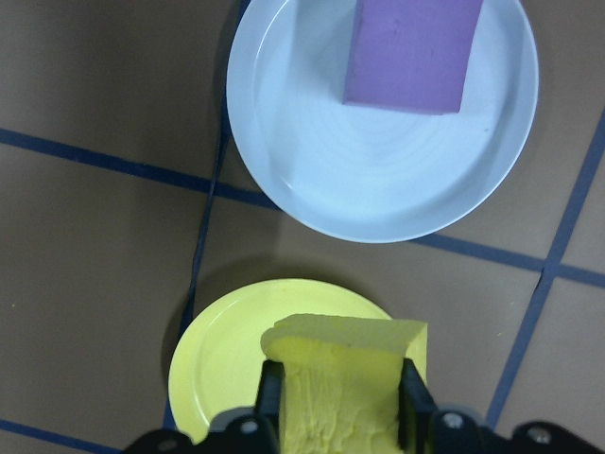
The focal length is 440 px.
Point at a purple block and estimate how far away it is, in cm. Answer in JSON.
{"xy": [410, 46], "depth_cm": 21.8}
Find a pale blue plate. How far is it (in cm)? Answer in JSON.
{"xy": [378, 180], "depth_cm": 29.4}
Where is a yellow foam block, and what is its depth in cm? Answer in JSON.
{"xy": [344, 364], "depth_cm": 14.6}
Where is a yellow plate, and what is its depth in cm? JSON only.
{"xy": [214, 364], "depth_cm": 33.2}
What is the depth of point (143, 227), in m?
0.32
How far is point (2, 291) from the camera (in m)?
0.33
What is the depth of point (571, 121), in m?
0.28
